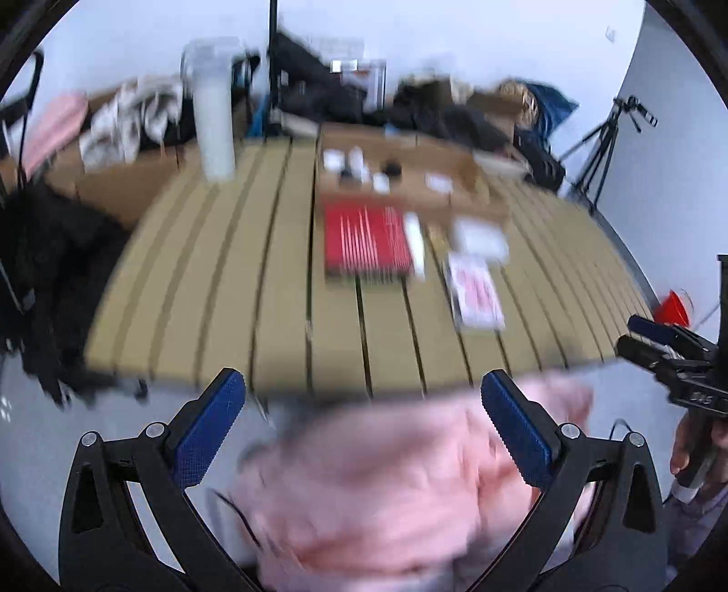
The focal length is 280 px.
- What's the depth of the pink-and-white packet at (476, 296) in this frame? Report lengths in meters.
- 0.337 meters
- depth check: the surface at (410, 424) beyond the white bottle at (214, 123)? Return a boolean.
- False
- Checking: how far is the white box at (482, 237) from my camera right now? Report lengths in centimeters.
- 38.5 centimeters
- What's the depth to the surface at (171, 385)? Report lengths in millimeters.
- 225 millimeters
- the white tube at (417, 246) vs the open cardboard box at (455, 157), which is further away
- The open cardboard box
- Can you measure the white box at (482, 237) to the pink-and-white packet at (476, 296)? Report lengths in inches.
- 4.1 inches
